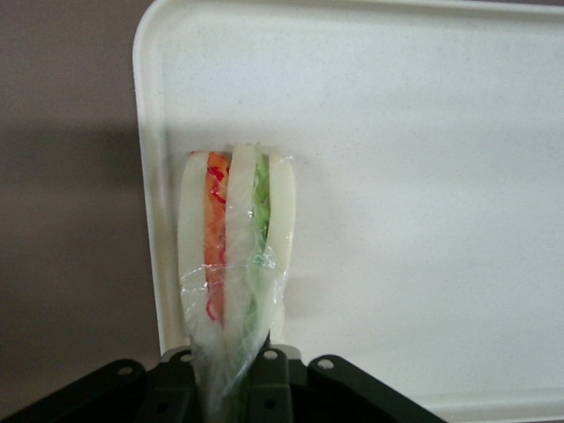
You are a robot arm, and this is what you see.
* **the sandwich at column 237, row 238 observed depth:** 14 cm
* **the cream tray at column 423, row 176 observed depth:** 20 cm
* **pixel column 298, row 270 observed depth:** 21 cm
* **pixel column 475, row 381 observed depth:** 25 cm
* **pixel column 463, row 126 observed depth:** 19 cm
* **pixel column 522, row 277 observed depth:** 23 cm
